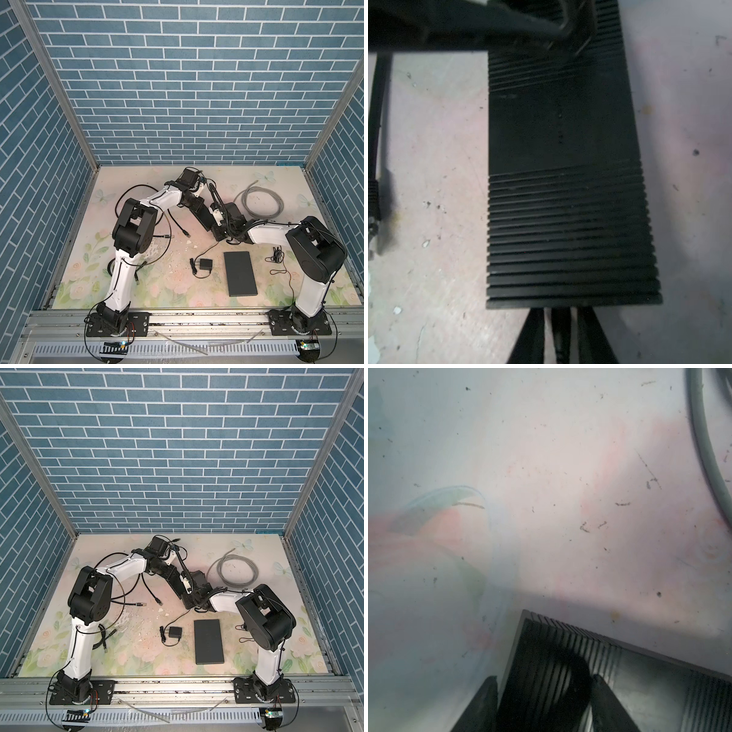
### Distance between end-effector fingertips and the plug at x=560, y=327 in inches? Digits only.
0.5

